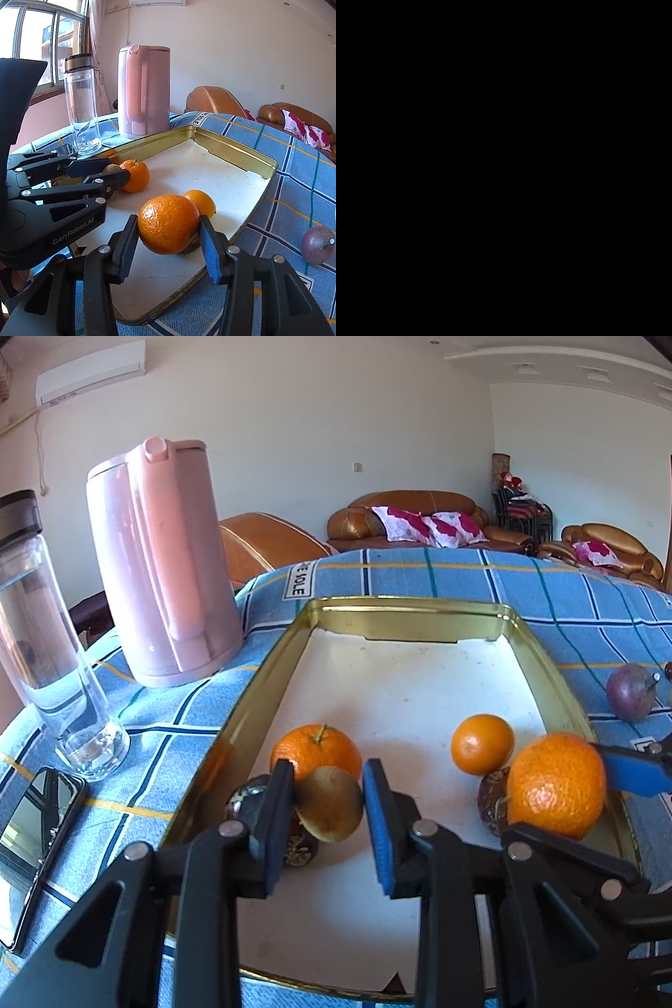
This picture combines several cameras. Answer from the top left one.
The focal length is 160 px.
> is the smaller orange seen at (202, 200) nearer to camera compared to point (262, 129)
Return a boolean.
True
> Please tell me the depth of the tray seen at (242, 157) as seen from the camera. Tell me briefly.
It's about 26.1 cm away.
> 10 cm: is point (278, 211) farther than that from the camera? Return a boolean.
True
> What distance separates the tray seen at (242, 157) from the smaller orange seen at (202, 200)? Tell me briefly.
About 15.0 cm.
> Kindly provide the distance between point (254, 93) and point (57, 225). Tell me briefly.
approx 269.4 cm
> Point (57, 225) is how far from the camera? Tell me briefly.
Estimated at 6.4 cm.
